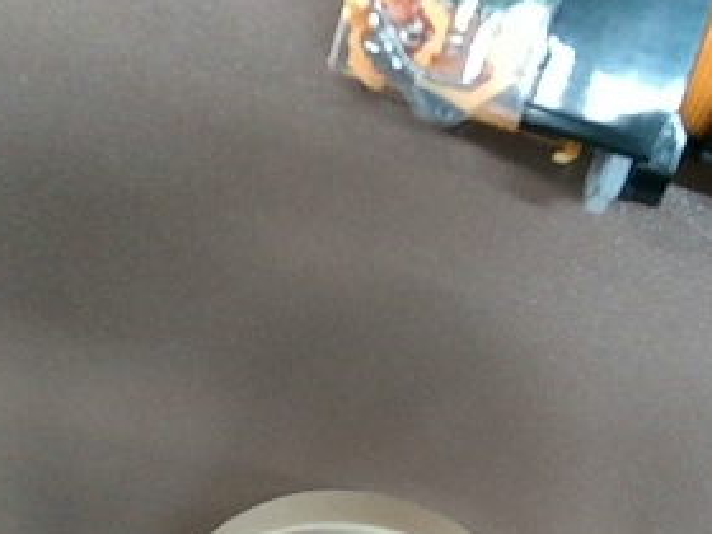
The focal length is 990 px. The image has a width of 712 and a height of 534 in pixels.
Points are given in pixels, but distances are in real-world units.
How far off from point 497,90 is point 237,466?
7.1cm

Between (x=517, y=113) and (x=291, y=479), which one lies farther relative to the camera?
(x=291, y=479)

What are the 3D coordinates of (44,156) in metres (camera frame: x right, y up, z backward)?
(-0.045, 0.016, -0.146)

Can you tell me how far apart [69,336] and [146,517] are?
3.0 cm

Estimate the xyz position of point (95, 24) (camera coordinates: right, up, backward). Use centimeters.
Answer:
(-3.7, 3.4, -14.3)

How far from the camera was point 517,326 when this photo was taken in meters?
0.144

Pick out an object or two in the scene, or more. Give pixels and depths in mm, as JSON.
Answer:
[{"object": "red emergency-stop button", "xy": [705, 62], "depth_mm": 112}]

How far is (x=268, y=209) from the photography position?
0.473 ft

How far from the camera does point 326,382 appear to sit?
0.482ft

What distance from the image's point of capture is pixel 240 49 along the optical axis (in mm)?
142

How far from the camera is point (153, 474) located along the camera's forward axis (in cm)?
15.1

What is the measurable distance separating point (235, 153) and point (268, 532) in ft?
0.180

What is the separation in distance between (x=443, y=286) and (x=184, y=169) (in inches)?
1.62

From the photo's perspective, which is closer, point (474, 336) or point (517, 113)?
point (517, 113)

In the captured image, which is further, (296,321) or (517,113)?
(296,321)

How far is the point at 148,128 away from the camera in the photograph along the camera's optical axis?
0.473ft

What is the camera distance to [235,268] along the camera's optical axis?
146 millimetres

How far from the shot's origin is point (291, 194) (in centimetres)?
14.4
